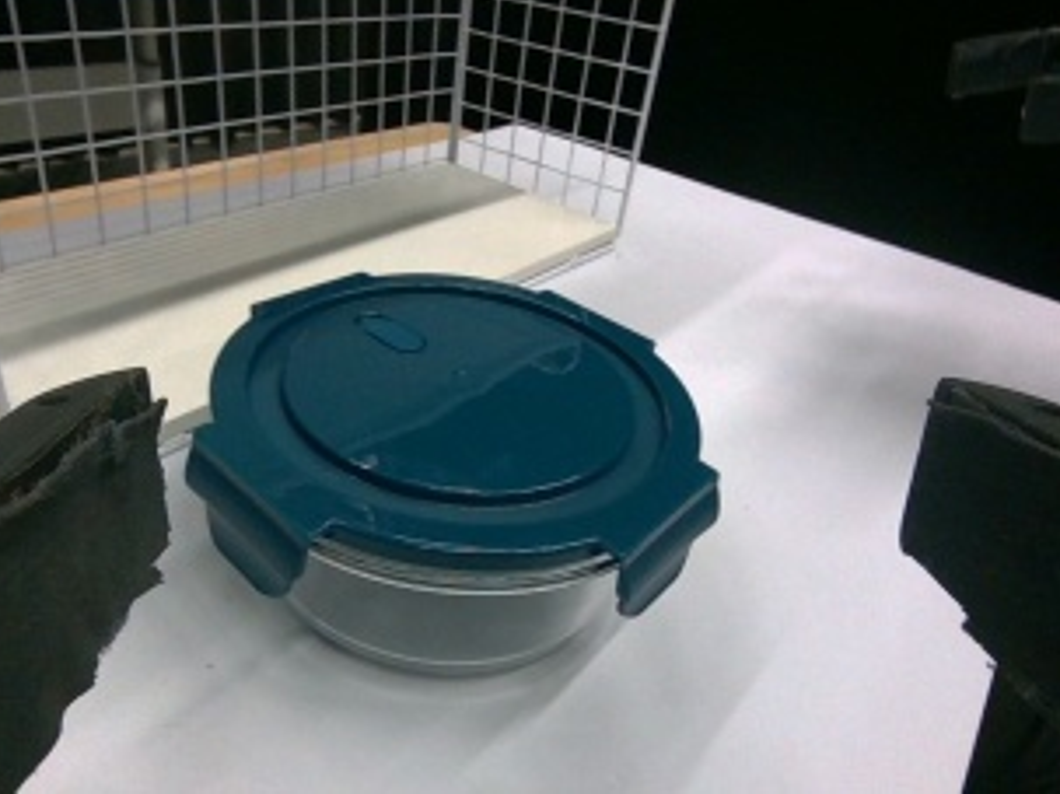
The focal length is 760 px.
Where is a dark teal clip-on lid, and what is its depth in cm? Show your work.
Pixel: (449, 456)
Endpoints: (207, 426), (699, 454)
Apparent size = √((699 - 207)² + (454 - 426)²) = 493 px
Physical size ≈ 13.7 cm
Distance from the camera = focal length × physical size / apparent size = 760 × 13.7 / 493 = 21.1 cm
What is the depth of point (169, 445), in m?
0.29
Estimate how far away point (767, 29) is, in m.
0.74
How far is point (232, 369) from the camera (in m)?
0.22
